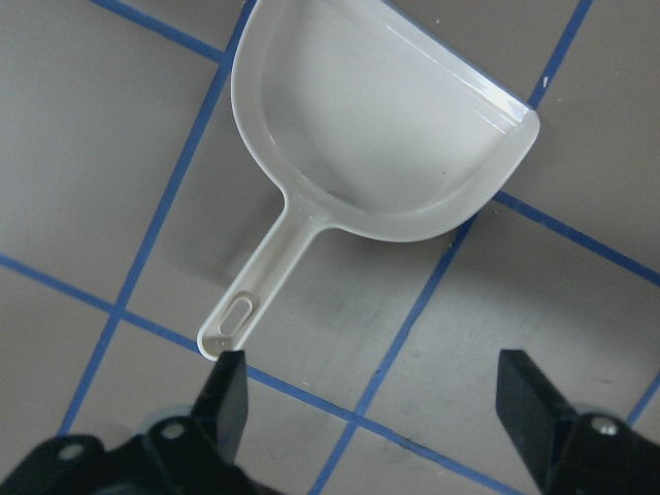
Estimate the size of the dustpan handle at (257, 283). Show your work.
Physical size ≈ 13.7 cm
Edge pixels: (206, 357), (310, 208)
Size in the image = sqrt((310 - 206)^2 + (357 - 208)^2) = 182 px
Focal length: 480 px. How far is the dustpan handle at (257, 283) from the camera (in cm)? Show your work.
Depth = focal length * physical size / size in the image = 480 * 13.7 / 182 = 36.1 cm
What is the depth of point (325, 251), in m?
0.35
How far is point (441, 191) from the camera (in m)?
0.34
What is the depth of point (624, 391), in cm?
38.2
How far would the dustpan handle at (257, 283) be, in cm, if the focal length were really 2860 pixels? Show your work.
Depth = focal length * physical size / size in the image = 2860 * 13.7 / 182 = 215.3 cm
